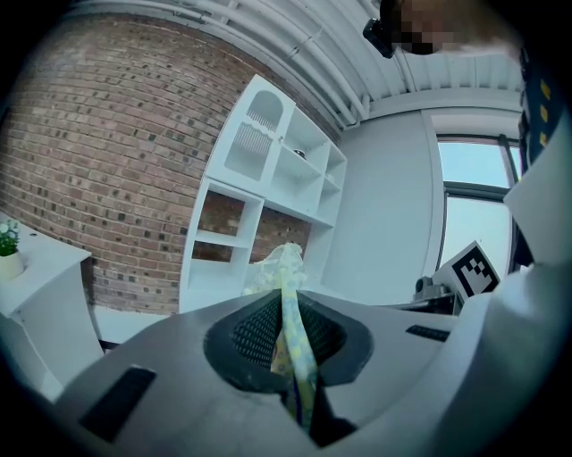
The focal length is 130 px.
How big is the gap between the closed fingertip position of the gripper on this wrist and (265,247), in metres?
1.00

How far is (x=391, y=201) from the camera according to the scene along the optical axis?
1012 millimetres

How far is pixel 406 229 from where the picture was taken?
886 millimetres

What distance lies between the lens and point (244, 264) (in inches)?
25.56

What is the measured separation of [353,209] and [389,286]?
0.78 m

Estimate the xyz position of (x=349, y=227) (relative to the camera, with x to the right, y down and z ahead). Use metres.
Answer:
(0.640, 0.018, 1.247)

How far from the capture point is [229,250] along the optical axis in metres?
0.90

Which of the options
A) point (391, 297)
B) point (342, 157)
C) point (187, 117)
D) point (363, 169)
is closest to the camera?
point (187, 117)

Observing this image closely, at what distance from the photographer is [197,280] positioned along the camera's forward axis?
58.4 cm

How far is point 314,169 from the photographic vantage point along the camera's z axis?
86.7 cm

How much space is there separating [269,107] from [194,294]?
1014 millimetres

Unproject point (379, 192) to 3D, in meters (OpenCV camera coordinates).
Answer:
(0.898, -0.315, 1.106)

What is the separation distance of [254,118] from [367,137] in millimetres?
1425

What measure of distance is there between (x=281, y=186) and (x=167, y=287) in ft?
3.49

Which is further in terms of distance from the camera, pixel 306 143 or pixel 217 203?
pixel 306 143

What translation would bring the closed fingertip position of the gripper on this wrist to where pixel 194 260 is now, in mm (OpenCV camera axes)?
(-530, 149, 570)

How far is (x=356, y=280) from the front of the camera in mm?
1077

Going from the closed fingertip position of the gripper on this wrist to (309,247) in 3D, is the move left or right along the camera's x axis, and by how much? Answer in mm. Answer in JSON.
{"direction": "right", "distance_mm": 225}

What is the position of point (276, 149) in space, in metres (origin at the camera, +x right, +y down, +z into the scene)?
(-0.043, -0.399, 0.650)

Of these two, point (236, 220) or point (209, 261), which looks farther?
point (236, 220)

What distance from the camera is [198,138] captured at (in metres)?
0.66

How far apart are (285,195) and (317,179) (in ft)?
0.89

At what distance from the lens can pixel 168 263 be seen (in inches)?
25.56

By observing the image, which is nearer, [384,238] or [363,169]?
[384,238]

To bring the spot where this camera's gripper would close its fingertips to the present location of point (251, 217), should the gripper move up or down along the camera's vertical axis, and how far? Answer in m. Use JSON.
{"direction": "up", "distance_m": 0.096}

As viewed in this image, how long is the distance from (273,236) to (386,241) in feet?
3.19

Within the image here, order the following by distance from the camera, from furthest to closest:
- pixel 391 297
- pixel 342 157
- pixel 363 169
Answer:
pixel 363 169 > pixel 342 157 > pixel 391 297
